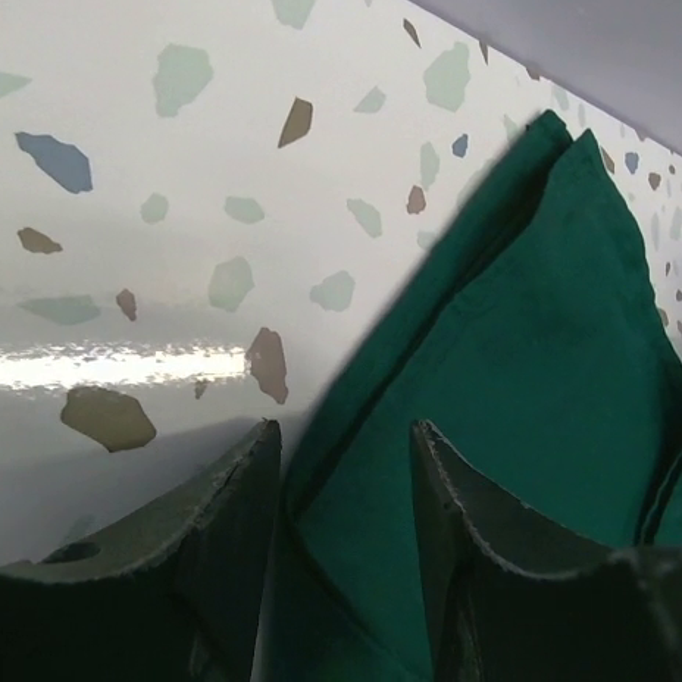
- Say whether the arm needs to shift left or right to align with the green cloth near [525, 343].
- Right.
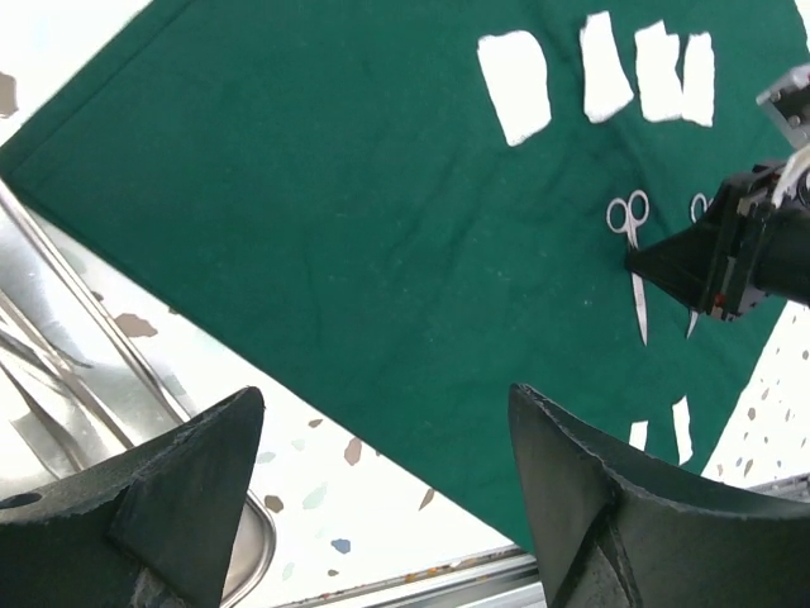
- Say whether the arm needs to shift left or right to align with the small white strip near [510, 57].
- Right.
